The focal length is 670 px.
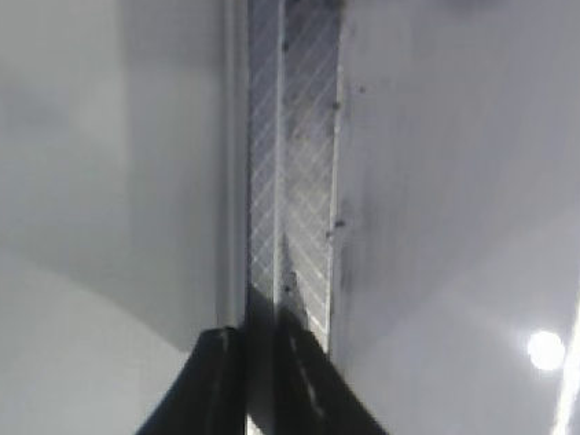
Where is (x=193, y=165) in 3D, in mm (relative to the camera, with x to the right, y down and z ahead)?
(-16, -9, 112)

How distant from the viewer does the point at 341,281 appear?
0.12 meters

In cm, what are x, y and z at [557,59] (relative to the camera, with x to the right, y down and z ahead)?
(4.6, -2.7, 12.1)

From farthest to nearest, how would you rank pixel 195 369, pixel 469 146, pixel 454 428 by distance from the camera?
pixel 454 428
pixel 469 146
pixel 195 369

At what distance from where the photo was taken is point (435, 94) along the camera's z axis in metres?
0.12

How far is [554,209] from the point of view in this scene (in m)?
0.13

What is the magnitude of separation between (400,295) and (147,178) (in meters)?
0.05

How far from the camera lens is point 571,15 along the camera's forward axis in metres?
0.12

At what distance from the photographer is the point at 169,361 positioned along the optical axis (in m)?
0.12

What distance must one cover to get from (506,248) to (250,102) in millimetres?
59

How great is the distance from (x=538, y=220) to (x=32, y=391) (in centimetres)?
9.8

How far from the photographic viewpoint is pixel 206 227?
0.12 metres

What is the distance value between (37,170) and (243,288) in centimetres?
4.0

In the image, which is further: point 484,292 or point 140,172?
point 484,292

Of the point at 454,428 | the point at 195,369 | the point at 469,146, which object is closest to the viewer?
the point at 195,369

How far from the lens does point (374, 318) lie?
13.0cm

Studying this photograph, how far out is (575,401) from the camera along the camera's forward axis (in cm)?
15.4

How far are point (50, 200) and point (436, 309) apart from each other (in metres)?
0.07

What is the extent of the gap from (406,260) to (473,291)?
17mm

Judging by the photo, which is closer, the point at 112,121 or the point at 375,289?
the point at 112,121

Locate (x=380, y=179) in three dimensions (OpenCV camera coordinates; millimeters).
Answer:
(16, -7, 119)

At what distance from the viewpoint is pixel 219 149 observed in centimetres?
11.2
